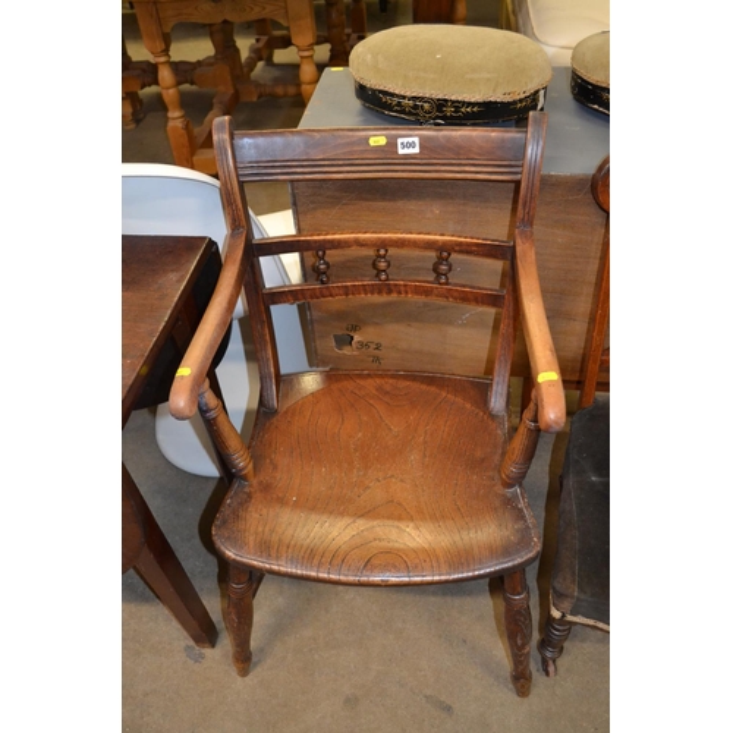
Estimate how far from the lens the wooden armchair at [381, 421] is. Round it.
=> 1.7 meters.
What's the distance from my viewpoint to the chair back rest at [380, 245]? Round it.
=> 1.7 meters.
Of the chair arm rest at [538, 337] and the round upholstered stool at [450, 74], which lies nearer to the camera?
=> The chair arm rest.
